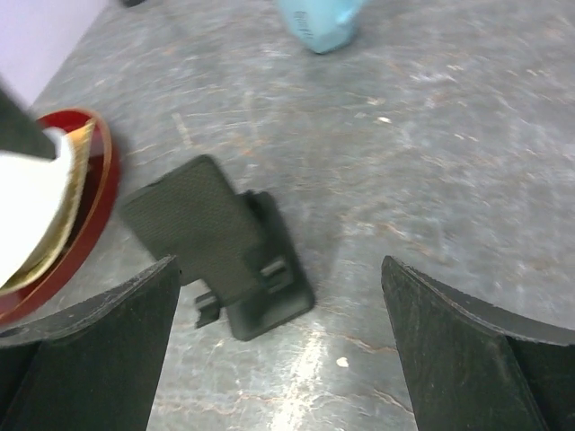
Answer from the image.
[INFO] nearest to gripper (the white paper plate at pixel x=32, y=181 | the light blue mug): light blue mug
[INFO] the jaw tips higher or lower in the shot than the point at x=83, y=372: higher
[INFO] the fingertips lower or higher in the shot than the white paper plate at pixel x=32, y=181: lower
